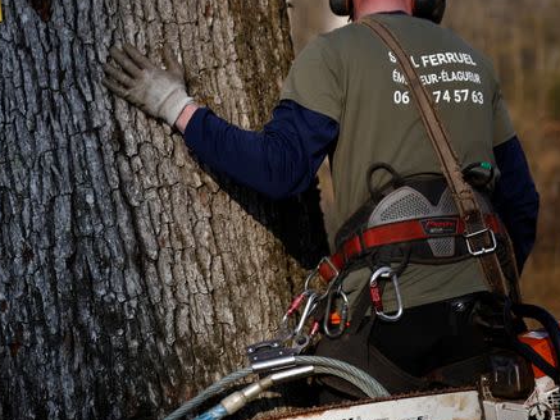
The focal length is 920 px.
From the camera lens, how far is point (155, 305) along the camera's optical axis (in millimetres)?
2635

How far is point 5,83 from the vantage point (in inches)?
100

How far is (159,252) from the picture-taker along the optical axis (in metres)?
2.63

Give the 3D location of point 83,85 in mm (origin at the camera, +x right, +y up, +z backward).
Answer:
(-553, 352, -2568)

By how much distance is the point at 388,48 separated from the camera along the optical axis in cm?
255

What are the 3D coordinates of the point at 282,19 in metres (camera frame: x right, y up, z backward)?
(0.01, 0.60, -2.91)

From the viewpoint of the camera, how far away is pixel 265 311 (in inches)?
109

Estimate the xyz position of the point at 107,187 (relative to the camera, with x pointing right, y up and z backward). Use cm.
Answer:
(-49, 6, -259)

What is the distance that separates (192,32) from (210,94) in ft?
0.61

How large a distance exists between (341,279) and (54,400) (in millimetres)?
894

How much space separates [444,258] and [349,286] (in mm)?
272

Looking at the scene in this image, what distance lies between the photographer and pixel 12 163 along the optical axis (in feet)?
8.40

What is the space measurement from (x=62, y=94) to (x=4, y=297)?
61 centimetres

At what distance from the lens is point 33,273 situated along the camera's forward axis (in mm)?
2578

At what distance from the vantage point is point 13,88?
2547 millimetres

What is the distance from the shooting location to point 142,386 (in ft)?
8.63

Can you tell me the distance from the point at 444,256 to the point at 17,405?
1292 mm

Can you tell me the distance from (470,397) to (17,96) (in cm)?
150
